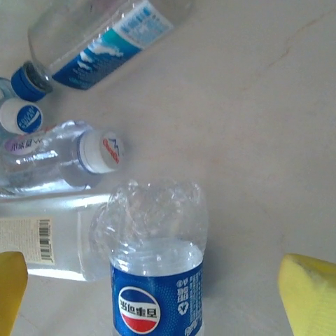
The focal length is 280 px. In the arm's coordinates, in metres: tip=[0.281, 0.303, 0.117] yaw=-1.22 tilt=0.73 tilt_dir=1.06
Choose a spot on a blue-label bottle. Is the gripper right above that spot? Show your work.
Blue-label bottle: pixel (157, 297)
Spot straight below the gripper: (228, 227)
Gap right in the picture ≈ -0.023 m
Gap up in the picture ≈ -0.031 m
Picture right, in the arm's axes = (cos(yaw), sin(yaw)) = (cos(-1.22), sin(-1.22)) = (0.344, -0.939)
Picture up, in the arm's axes = (-sin(yaw), cos(yaw)) = (0.939, 0.344)
Move = gap right · picture right + gap up · picture up = -0.023 · (0.344, -0.939) + (-0.031) · (0.939, 0.344) = (-0.037, 0.011) m
New position = tip + move = (0.281, 0.303) + (-0.037, 0.011) = (0.244, 0.314) m
Distance to move = √((-0.037)² + 0.011²) = 0.039 m
Lined up (within 0.02 m)? 0.039 ≥ 0.02, so no
